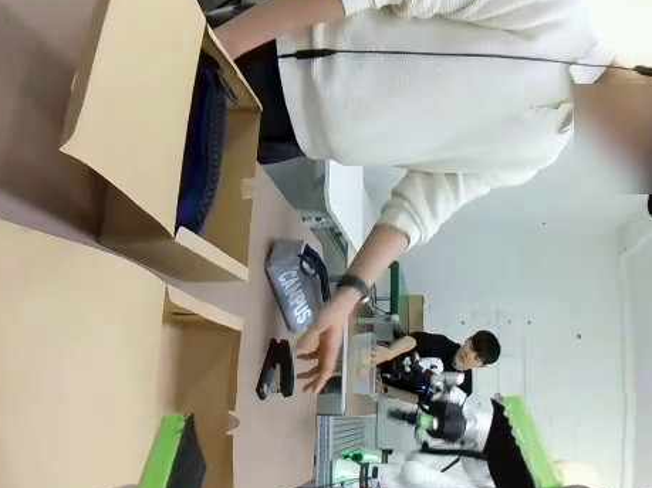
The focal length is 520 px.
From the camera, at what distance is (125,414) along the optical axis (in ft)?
1.15

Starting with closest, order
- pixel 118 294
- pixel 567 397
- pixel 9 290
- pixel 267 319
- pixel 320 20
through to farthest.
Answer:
pixel 9 290, pixel 118 294, pixel 320 20, pixel 267 319, pixel 567 397

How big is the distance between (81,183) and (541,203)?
3.47 meters

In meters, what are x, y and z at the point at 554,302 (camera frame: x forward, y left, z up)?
(3.367, -1.610, -0.392)

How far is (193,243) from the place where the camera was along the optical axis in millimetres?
473

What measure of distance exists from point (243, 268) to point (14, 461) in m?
0.38

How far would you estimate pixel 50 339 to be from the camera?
285mm

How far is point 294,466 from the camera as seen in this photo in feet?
3.34

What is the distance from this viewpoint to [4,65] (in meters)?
0.34

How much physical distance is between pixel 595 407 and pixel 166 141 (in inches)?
134.41

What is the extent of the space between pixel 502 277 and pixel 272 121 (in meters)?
3.00

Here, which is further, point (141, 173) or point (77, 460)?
point (141, 173)

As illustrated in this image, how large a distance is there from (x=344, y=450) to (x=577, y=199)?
2349 millimetres

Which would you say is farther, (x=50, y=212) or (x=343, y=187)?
(x=343, y=187)

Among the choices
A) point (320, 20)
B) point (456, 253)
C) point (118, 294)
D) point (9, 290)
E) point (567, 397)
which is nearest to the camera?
point (9, 290)

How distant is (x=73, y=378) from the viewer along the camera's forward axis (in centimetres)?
29.9

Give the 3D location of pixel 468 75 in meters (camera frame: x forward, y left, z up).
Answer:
(0.789, -0.230, 0.276)

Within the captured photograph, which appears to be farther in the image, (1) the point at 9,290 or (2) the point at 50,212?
(2) the point at 50,212

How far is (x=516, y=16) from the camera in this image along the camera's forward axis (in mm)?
724

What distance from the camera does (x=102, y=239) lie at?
1.525ft

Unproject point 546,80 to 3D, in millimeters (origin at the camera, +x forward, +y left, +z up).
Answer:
(773, -362, 276)

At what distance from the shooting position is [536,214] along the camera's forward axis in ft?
11.61

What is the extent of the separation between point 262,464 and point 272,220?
44.1cm
